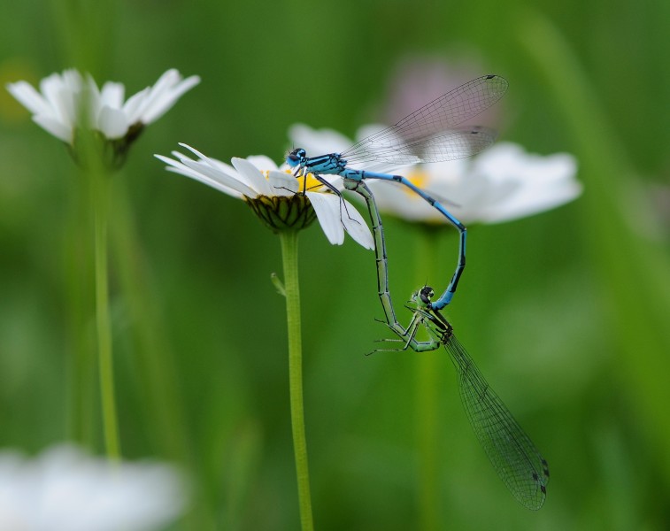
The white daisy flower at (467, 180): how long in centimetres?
about 3.6 centimetres
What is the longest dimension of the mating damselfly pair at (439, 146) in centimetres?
about 4.9 centimetres
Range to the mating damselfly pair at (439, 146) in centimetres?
about 17.1 centimetres
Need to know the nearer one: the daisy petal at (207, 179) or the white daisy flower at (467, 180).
the daisy petal
